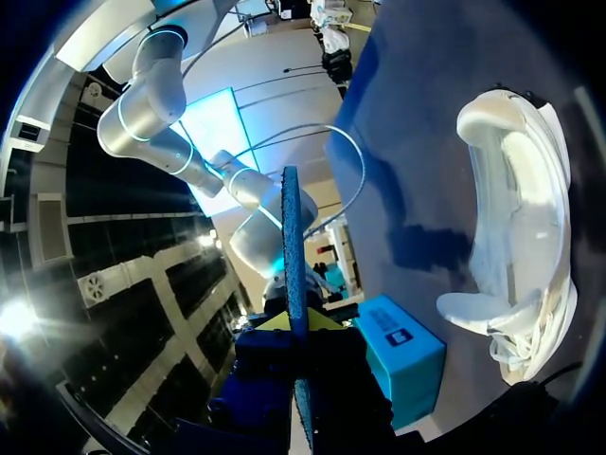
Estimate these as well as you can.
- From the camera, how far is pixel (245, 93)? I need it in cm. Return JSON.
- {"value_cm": 185.1}
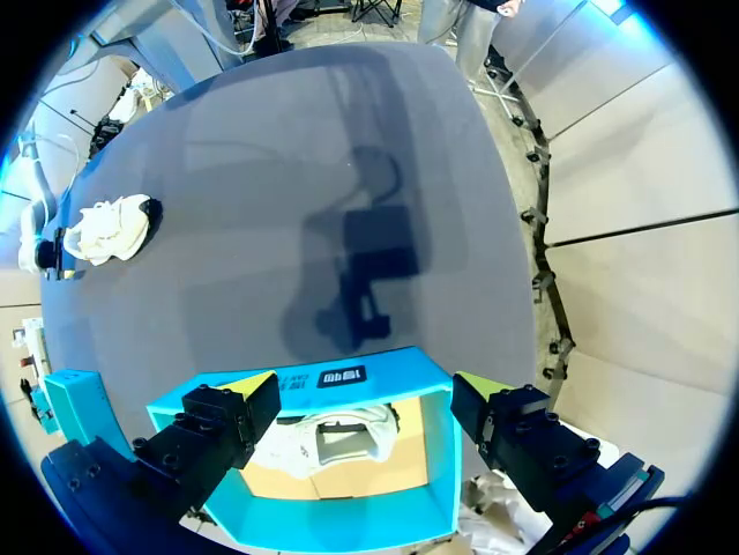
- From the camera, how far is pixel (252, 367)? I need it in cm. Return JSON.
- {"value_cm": 33.0}
